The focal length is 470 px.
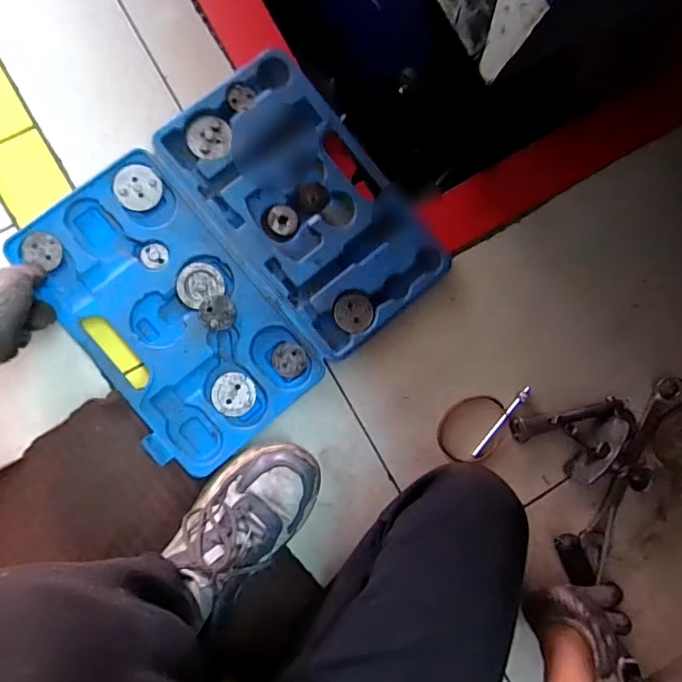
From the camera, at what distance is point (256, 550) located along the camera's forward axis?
0.476 metres

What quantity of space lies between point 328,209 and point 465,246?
17.8 cm

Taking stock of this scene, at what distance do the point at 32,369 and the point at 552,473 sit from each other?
63.9cm

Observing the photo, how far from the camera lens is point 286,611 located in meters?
0.566

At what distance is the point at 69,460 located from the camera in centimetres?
53.5

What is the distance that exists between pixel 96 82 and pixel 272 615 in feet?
2.213

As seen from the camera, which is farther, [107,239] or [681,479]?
[681,479]

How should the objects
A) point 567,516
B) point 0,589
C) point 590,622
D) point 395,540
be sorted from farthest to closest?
point 567,516 > point 590,622 > point 395,540 > point 0,589

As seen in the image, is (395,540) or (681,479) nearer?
(395,540)

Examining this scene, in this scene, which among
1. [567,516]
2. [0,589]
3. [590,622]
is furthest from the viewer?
[567,516]

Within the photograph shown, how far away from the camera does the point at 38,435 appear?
1.763 ft

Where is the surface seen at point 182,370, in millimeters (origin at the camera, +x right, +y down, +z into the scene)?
(-181, 34, 543)

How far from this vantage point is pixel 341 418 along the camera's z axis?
58.3 cm

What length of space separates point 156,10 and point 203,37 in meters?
0.065

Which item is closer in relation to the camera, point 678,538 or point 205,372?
point 205,372

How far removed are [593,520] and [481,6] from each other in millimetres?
585

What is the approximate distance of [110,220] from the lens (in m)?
0.546

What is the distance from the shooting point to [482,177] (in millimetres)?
586

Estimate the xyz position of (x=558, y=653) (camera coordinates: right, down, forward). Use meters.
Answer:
(0.217, 0.313, 0.474)

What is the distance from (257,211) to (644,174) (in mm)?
634

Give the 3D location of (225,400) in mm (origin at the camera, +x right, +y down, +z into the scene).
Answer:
(-134, 68, 550)

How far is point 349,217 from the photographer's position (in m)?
0.571

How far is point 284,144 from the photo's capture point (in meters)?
0.562
